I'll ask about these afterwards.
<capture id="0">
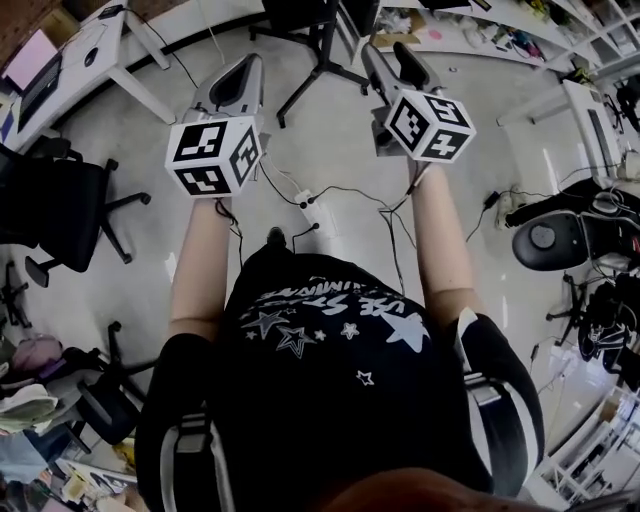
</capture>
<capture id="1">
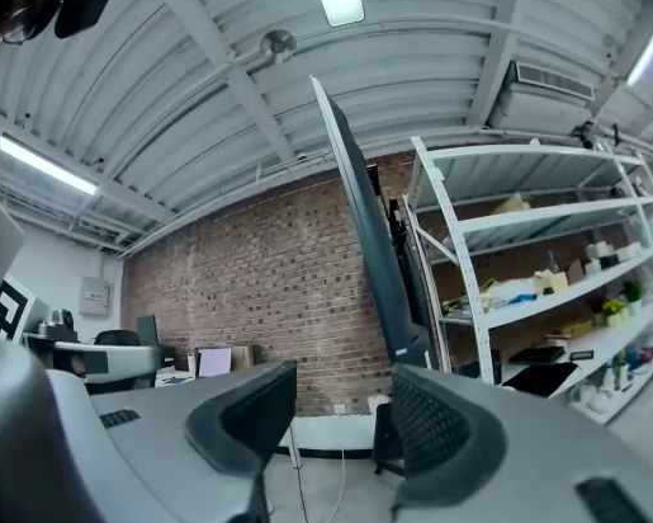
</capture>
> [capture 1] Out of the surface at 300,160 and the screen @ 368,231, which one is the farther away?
surface at 300,160
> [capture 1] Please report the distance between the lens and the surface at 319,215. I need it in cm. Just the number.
170
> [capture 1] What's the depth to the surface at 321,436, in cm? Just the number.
118
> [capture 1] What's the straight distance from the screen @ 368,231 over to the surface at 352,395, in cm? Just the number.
146
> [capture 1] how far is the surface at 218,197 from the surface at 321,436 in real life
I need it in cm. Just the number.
256
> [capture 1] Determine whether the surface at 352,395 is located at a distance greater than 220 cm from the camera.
No
